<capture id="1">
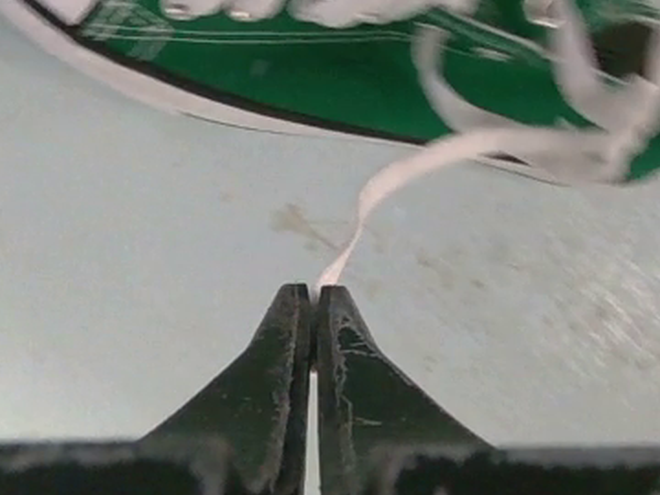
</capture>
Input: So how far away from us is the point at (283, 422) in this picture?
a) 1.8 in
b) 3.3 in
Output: b)
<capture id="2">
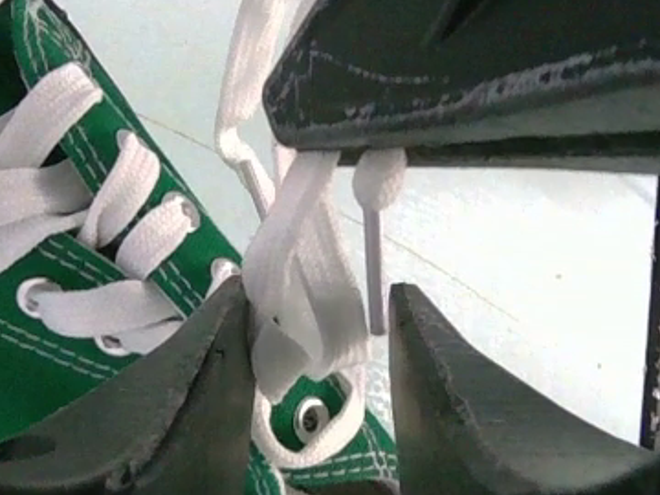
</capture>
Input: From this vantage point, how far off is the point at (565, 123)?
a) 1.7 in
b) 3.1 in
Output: b)
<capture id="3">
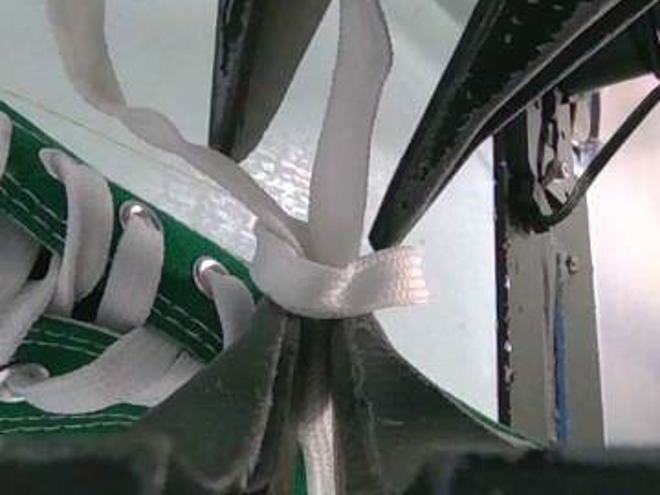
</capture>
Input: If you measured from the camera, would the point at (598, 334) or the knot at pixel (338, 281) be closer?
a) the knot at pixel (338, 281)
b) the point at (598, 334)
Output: a)
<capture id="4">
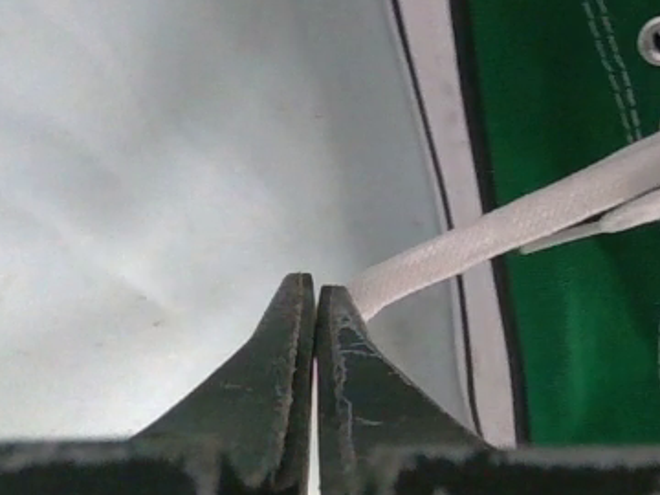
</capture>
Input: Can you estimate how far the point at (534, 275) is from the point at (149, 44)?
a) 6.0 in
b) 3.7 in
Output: b)
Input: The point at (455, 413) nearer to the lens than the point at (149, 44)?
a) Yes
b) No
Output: b)
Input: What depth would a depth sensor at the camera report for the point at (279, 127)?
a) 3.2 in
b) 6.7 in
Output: b)
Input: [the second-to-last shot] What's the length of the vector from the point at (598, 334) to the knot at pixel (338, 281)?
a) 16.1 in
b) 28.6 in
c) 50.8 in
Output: a)
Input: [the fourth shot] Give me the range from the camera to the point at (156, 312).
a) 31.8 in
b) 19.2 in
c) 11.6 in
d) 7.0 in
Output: d)
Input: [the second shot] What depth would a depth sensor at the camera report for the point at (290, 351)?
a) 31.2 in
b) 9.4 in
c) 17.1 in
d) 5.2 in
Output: d)
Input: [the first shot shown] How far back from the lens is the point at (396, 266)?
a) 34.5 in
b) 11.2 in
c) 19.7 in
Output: b)
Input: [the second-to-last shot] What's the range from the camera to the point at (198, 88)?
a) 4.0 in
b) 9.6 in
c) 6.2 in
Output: b)
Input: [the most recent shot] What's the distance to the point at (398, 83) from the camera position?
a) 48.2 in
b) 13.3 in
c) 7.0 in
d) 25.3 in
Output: c)
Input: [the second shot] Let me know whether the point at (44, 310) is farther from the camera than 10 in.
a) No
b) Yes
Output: a)
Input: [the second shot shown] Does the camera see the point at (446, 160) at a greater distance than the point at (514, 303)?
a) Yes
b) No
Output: b)
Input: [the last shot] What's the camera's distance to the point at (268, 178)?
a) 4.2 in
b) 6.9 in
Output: b)
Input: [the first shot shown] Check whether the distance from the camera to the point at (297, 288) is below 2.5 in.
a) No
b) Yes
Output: a)
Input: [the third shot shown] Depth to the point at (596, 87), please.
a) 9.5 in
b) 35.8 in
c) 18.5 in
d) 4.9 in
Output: c)
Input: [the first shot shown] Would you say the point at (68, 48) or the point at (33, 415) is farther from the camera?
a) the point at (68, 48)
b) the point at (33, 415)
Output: b)
